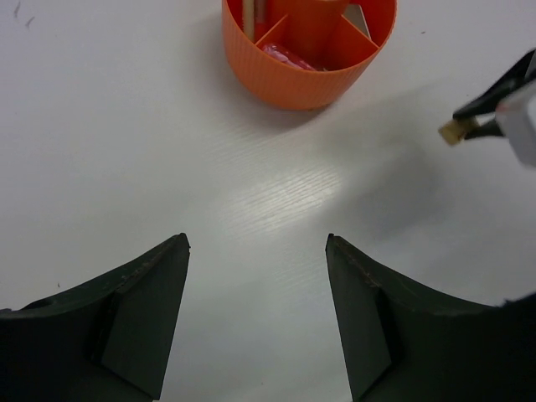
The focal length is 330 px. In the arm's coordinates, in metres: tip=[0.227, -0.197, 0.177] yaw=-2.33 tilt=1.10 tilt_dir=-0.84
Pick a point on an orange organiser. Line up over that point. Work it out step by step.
Orange organiser: pixel (311, 28)
Where the gripper would land: (235, 259)
Offset right in the picture ≈ 0.056 m
Offset up in the picture ≈ 0.190 m
Picture right, in the arm's axes = (cos(yaw), sin(yaw)) = (cos(-2.33), sin(-2.33)) = (-0.688, -0.725)
Picture up, in the arm's axes = (-sin(yaw), cos(yaw)) = (0.725, -0.688)
Move = offset right × picture right + offset up × picture up = 0.056 × (-0.688, -0.725) + 0.190 × (0.725, -0.688) = (0.099, -0.171) m
Goal = tip + move = (0.227, -0.197) + (0.099, -0.171) = (0.326, -0.368) m
Distance to move = √(0.099² + (-0.171)²) = 0.198 m
Lined up before moving (within 0.02 m)? 0.198 ≥ 0.02, so no
